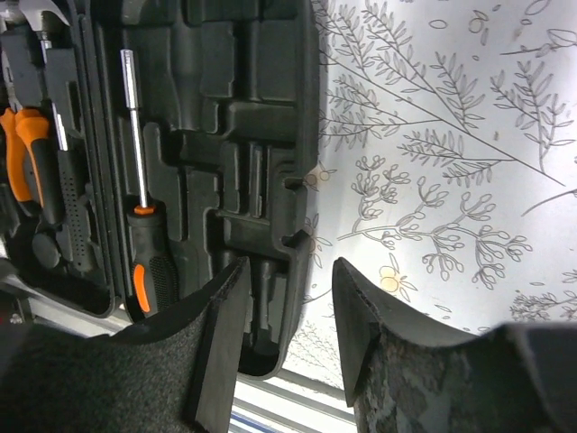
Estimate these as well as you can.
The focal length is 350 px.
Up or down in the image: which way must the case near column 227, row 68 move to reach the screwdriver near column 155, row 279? down
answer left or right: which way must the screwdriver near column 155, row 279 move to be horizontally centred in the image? right
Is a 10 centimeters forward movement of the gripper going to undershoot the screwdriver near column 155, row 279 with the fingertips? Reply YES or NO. NO
